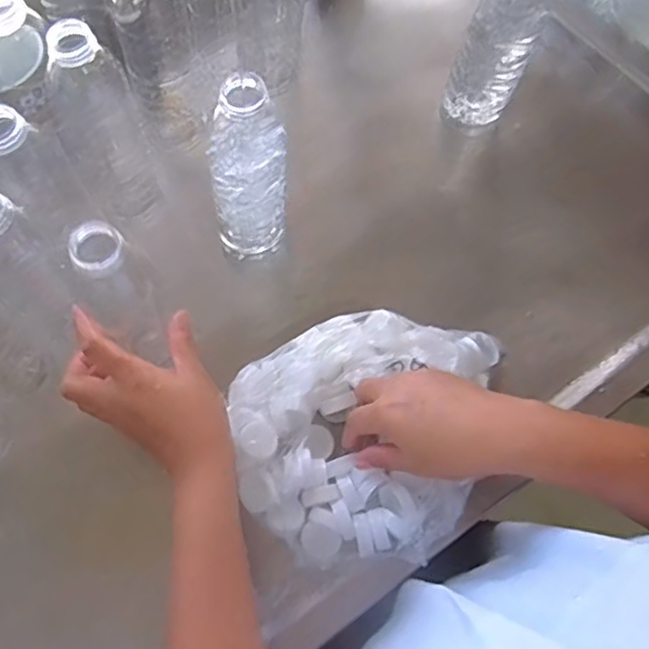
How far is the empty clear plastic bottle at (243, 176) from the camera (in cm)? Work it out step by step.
Endpoints: (246, 71), (246, 259)
True size ≈ 14.8 cm
Size in pixels = 259 - 71 = 188 px
Focal length ≈ 630 px
Depth = focal length · true size / size in pixels = 630 · 14.8 / 188 = 49.6 cm
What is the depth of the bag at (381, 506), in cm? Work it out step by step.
Endpoints: (229, 385), (487, 385)
True size ≈ 20.5 cm
Size in pixels = 487 - 229 = 258 px
Depth = focal length · true size / size in pixels = 630 · 20.5 / 258 = 50.1 cm
